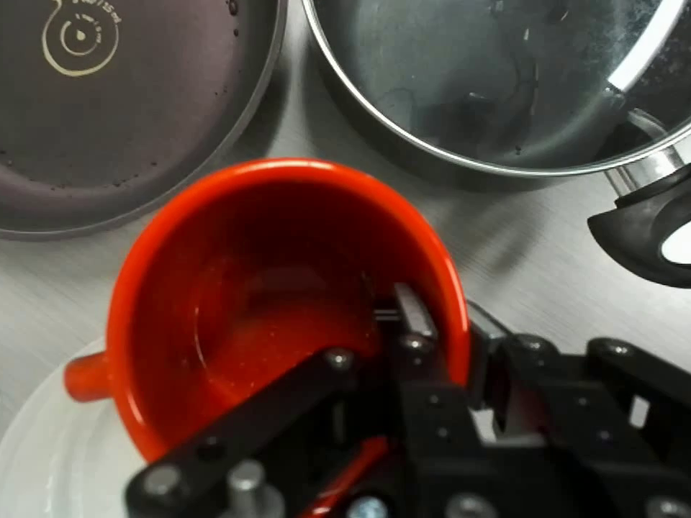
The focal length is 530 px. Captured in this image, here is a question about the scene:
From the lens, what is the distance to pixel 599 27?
0.374 meters

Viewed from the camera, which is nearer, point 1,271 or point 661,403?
point 661,403

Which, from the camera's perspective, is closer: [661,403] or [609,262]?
[661,403]

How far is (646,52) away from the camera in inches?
14.42

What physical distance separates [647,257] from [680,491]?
21.2 centimetres

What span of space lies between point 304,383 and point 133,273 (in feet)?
0.199

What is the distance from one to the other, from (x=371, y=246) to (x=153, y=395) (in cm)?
8.3

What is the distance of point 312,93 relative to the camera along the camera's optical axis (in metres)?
0.382

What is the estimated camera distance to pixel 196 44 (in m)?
0.380

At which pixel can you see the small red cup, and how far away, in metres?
(268, 209), 0.172 metres

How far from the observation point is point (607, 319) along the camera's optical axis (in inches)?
14.51

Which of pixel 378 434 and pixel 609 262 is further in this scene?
pixel 609 262

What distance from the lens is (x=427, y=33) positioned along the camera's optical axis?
379mm

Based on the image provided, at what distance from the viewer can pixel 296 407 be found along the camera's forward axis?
0.102 m

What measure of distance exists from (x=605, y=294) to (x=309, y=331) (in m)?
0.253

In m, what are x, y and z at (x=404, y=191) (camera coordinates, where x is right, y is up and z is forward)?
(0.041, 0.048, 0.377)

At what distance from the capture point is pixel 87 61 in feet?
1.257

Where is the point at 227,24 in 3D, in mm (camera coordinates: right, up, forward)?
(-85, 169, 379)
